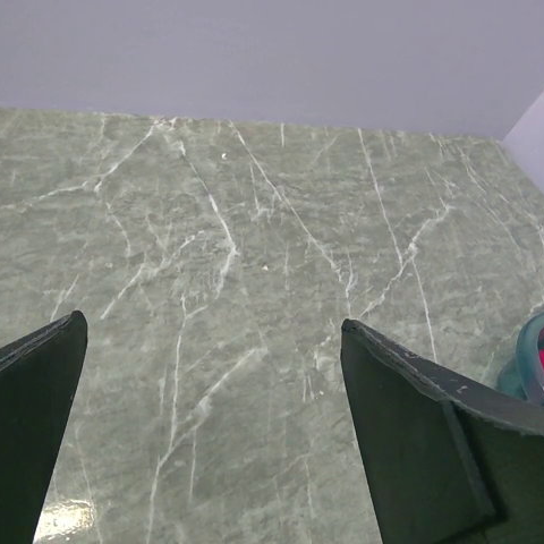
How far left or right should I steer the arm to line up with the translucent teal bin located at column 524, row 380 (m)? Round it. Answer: Right 0.29 m.
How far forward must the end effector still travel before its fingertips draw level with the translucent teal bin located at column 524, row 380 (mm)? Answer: 118 mm.
